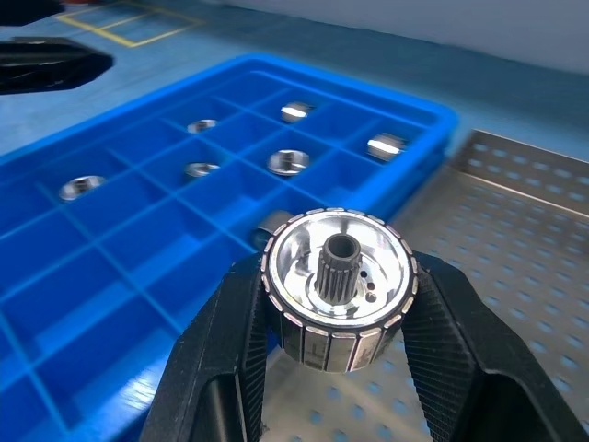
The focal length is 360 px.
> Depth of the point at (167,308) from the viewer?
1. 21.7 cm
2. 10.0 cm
1.
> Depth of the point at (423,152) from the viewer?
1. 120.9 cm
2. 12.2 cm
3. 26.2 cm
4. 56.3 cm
3.
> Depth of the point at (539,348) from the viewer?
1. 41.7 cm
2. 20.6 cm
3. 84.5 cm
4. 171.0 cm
2.
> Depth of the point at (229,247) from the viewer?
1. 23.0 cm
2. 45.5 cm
1.
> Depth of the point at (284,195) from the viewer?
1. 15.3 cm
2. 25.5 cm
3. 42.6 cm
2.
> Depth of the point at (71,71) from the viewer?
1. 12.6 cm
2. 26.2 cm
2.
